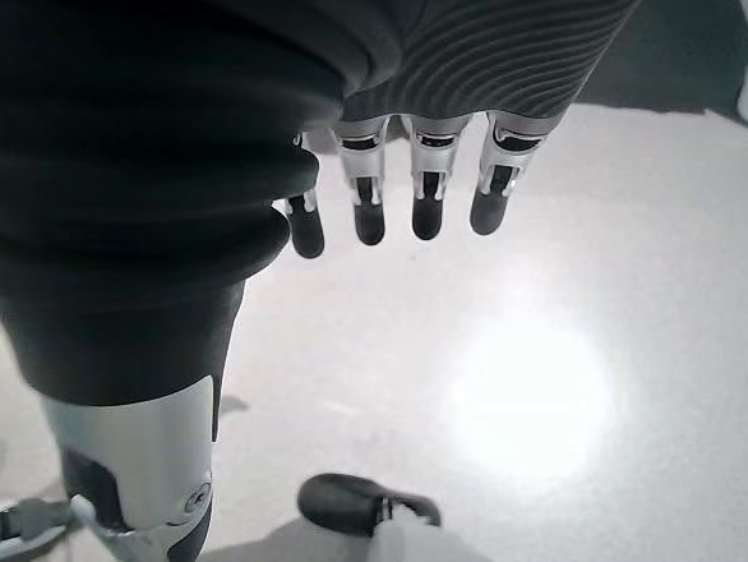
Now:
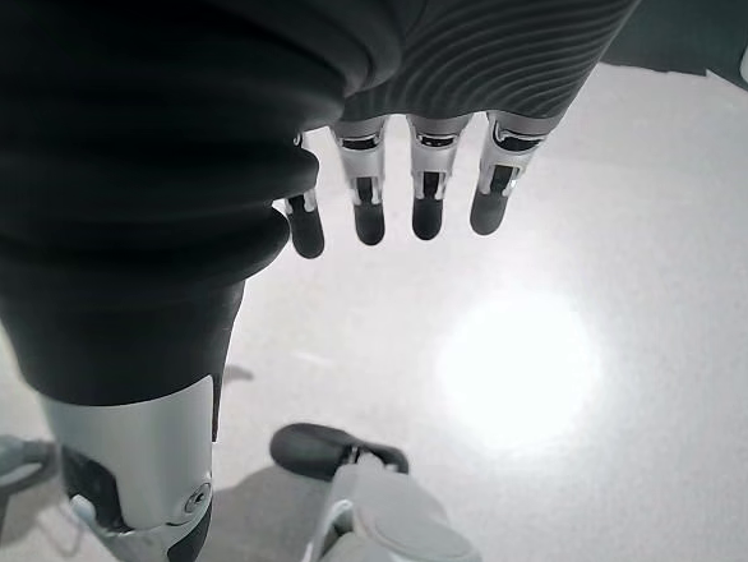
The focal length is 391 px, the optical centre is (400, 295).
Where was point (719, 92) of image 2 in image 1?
[719, 129]
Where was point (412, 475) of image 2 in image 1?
[448, 528]
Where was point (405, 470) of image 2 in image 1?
[437, 522]
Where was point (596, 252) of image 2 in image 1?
[614, 288]
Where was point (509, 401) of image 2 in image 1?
[539, 444]
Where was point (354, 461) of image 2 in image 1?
[389, 515]
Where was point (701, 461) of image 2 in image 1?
[738, 499]
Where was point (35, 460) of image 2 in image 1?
[60, 523]
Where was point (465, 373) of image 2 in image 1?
[491, 416]
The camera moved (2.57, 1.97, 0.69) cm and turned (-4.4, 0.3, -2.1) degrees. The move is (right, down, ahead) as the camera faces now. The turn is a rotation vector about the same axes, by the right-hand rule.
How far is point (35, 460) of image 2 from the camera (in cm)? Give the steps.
Same point in image 1: (60, 523)
Lens distortion: small
Without the rotation = (60, 523) rotated by (4.4, -0.3, 2.1) degrees = (62, 473)
Shift in x = 62 - 35 = 27 px
Pixels from centre = 62 - 400 = -338 px
Depth = (focal length * move right - pixels from centre * move ahead) / shift = (391 * 2.57 - (-338) * 0.69) / 27 = (1004.87 - (-233.22)) / 27 = 1238.09 / 27 = 45.9 cm
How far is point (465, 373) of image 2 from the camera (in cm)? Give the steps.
Same point in image 1: (491, 416)
Lens distortion: small
Without the rotation = (491, 416) rotated by (4.4, -0.3, 2.1) degrees = (483, 387)
Shift in x = 483 - 465 = 18 px
Pixels from centre = 483 - 400 = 83 px
Depth = (focal length * move right - pixels from centre * move ahead) / shift = (391 * 2.57 - 83 * 0.69) / 18 = (1004.87 - 57.27) / 18 = 947.6 / 18 = 52.6 cm
